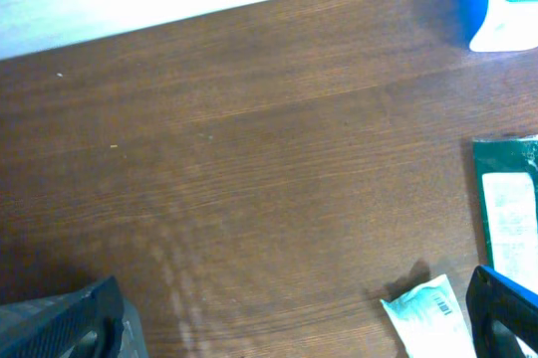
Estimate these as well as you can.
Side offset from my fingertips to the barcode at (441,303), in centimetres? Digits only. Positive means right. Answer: +16.8
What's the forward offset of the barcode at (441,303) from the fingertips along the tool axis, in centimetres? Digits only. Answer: 18.1
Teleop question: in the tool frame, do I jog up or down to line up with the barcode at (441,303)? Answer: down
